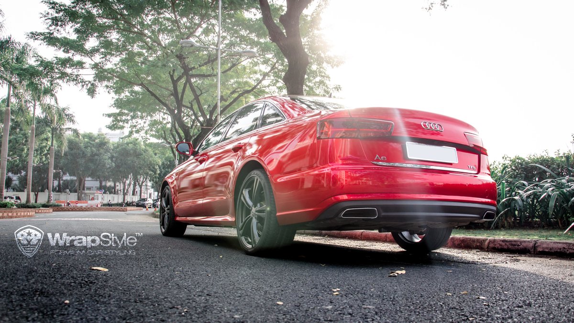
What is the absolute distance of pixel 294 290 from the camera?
2.54 metres

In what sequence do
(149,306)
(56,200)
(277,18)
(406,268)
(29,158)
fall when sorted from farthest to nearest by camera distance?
(56,200) → (29,158) → (277,18) → (406,268) → (149,306)

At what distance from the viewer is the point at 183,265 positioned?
3.32 m

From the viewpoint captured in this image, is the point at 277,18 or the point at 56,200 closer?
the point at 277,18

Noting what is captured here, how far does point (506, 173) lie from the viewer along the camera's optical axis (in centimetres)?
845

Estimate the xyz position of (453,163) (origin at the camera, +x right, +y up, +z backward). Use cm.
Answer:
(135, -2, -361)

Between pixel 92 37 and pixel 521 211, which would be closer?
pixel 521 211

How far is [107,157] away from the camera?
5094 cm

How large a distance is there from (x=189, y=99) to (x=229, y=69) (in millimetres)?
4288

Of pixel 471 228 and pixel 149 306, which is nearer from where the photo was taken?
pixel 149 306

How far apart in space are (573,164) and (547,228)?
5.28ft

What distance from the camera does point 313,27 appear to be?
17.6m

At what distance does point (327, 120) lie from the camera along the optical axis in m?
3.39

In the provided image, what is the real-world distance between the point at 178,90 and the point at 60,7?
21.6 ft

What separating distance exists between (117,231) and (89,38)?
12.6 m

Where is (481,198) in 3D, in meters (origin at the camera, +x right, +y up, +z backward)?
(1.62, -0.31, -3.71)

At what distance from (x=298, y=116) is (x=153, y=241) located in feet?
8.35

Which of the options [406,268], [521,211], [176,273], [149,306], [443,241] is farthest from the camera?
[521,211]

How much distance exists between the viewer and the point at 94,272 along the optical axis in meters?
2.88

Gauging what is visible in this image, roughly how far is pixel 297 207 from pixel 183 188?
2778mm

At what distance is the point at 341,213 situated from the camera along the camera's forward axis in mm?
3230

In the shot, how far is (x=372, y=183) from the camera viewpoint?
326 centimetres

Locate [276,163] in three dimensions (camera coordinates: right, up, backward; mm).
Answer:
(-87, -20, -3785)
